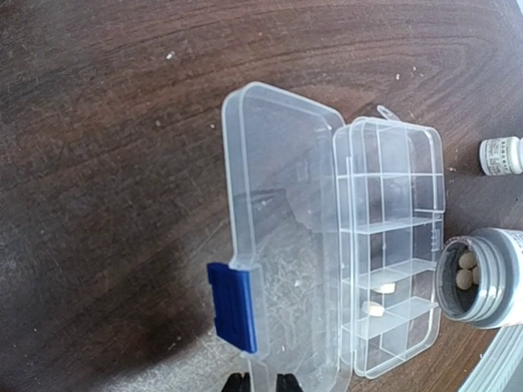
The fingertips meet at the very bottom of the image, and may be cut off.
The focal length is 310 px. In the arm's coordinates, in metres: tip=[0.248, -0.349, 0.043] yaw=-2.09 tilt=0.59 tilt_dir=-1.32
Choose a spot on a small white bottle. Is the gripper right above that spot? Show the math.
Small white bottle: at (504, 156)
Going straight down, the gripper lands at: (227, 349)
Error right in the picture ≈ 0.207 m
Error up in the picture ≈ 0.105 m
Picture right, in the arm's axes = (cos(yaw), sin(yaw)) = (cos(-2.09), sin(-2.09)) = (-0.496, -0.868)
Picture up, in the arm's axes = (-sin(yaw), cos(yaw)) = (0.868, -0.496)
Move = error right × picture right + error up × picture up = 0.207 × (-0.496, -0.868) + 0.105 × (0.868, -0.496) = (-0.012, -0.232) m
Target = tip + move = (0.248, -0.349) + (-0.012, -0.232) = (0.236, -0.581) m
Distance to move = √((-0.012)² + (-0.232)²) = 0.232 m
Lined up (within 0.02 m)? 0.232 ≥ 0.02, so no
